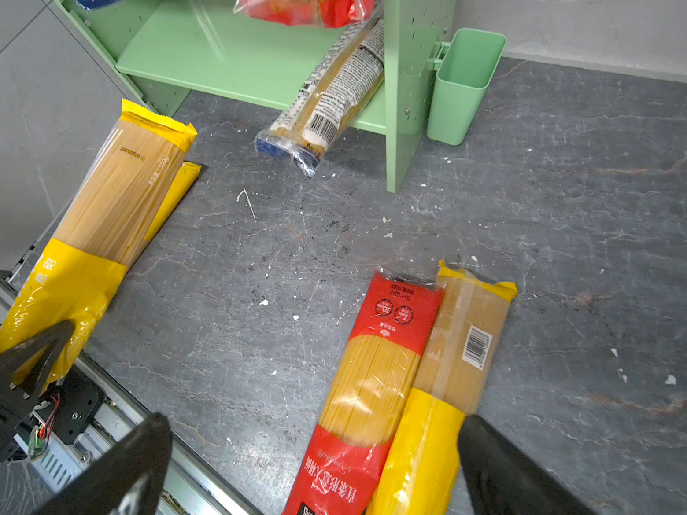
farther from camera: the spot at (560, 57) or the spot at (521, 179)?
Answer: spot at (560, 57)
Looking at this photo, what's the depth of the yellow-ended barcoded bag at (461, 360)? (Unit: centimeters)
Answer: 32.7
Guess how far the spot at (142, 395) is from the lens. (Unit: centimeters)
Answer: 38.6
Between the red-ended spaghetti bag at (374, 382) and the spot at (456, 137), what's closest to the camera?
Answer: red-ended spaghetti bag at (374, 382)
